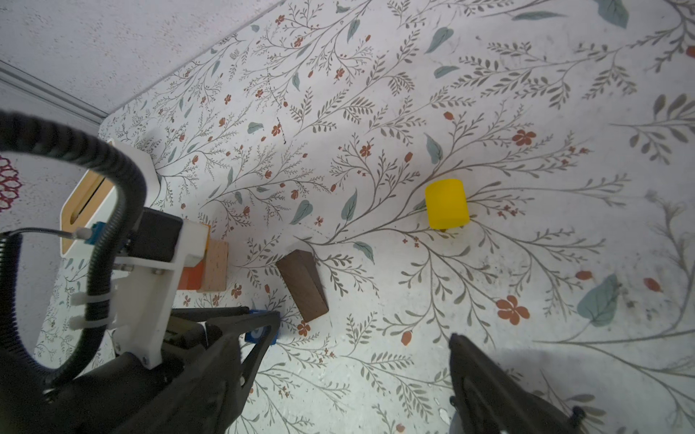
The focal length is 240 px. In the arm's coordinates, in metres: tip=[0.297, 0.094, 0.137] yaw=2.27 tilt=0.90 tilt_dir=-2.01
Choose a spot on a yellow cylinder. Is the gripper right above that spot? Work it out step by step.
Yellow cylinder: at (446, 205)
Where the gripper would land: (413, 321)
Offset right in the picture ≈ 0.038 m
Offset up in the picture ≈ 0.079 m
Picture right, in the arm's axes = (cos(yaw), sin(yaw)) = (cos(2.27), sin(2.27)) = (-0.644, 0.765)
Picture up, in the arm's axes = (-sin(yaw), cos(yaw)) = (-0.765, -0.644)
Move = offset right · picture right + offset up · picture up = 0.038 · (-0.644, 0.765) + 0.079 · (-0.765, -0.644) = (-0.085, -0.022) m
Goal = tip + move = (0.297, 0.094) + (-0.085, -0.022) = (0.212, 0.072) m
Distance to move = √((-0.085)² + (-0.022)²) = 0.088 m
Lined up (within 0.02 m)? 0.088 ≥ 0.02, so no
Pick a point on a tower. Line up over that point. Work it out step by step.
Tower: at (214, 264)
Where the gripper would land: (413, 321)
Offset right in the picture ≈ -0.228 m
Offset up in the picture ≈ 0.053 m
Picture right, in the arm's axes = (cos(yaw), sin(yaw)) = (cos(2.27), sin(2.27)) = (-0.644, 0.765)
Picture up, in the arm's axes = (-sin(yaw), cos(yaw)) = (-0.765, -0.644)
Move = offset right · picture right + offset up · picture up = -0.228 · (-0.644, 0.765) + 0.053 · (-0.765, -0.644) = (0.106, -0.209) m
Goal = tip + move = (0.297, 0.094) + (0.106, -0.209) = (0.403, -0.115) m
Distance to move = √(0.106² + (-0.209)²) = 0.234 m
Already lined up (within 0.02 m)? 0.234 ≥ 0.02, so no
